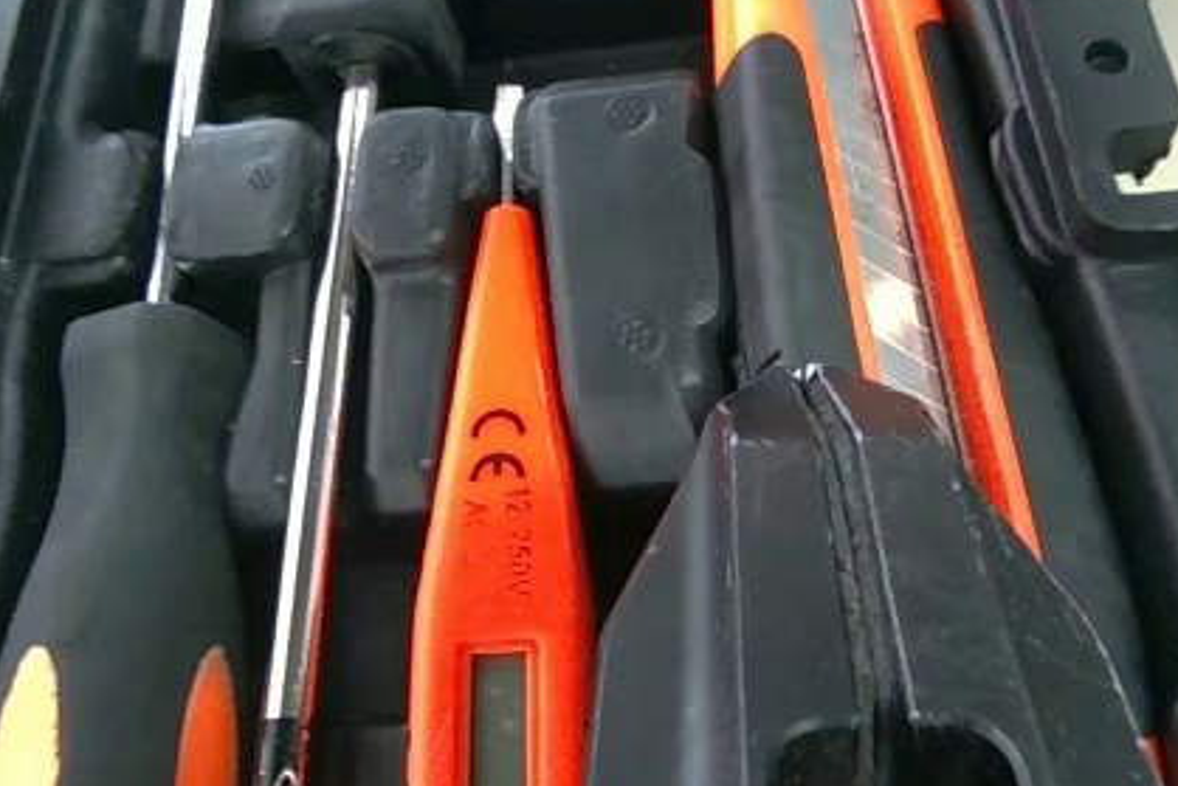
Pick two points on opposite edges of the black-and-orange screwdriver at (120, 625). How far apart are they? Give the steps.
Real span ≈ 2.1 cm
Endpoints: (16, 616), (238, 636)
Span in the image = √((238 − 16)² + (636 − 616)²) = 223 px
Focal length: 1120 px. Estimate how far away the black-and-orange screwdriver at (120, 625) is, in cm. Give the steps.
Depth = focal length × real span / span in the image = 1120 × 2.1 / 223 = 10.5 cm
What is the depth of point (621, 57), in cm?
15.3
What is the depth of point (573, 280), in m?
0.121
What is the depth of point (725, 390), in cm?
11.7
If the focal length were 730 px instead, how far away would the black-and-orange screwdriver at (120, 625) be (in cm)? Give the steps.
Depth = focal length × real span / span in the image = 730 × 2.1 / 223 = 6.9 cm
